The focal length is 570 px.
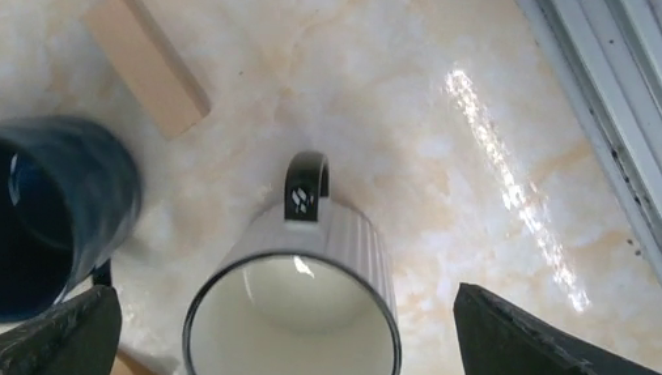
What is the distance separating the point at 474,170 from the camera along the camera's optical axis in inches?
11.73

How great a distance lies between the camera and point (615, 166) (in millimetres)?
295

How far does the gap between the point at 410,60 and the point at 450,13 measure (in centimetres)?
2.9

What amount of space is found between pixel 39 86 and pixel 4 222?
76 millimetres

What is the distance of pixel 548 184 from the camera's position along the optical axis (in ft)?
0.975

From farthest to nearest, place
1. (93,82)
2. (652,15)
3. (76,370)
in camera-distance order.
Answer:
(93,82), (652,15), (76,370)

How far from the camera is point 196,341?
9.00 inches

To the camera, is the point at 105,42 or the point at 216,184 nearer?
the point at 105,42

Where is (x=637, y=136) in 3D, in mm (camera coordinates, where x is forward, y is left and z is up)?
(290, -152, 25)

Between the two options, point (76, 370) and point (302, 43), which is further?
point (302, 43)

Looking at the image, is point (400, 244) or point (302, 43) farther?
point (400, 244)

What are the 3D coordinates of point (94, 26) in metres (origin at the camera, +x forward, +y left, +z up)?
(0.279, 0.118, 0.080)

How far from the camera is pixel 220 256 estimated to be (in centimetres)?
31.8

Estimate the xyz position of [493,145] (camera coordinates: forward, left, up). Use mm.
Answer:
(294, -82, 21)

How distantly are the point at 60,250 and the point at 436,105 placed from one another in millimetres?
219

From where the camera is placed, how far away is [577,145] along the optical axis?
0.957ft

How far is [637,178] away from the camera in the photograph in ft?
0.971

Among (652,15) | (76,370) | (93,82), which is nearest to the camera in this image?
(76,370)

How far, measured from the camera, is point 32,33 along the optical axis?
29.7 cm

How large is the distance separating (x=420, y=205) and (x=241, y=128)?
104mm

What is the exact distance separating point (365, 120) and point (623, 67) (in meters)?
0.127

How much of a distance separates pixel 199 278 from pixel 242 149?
3.19 inches

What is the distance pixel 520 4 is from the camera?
0.279m
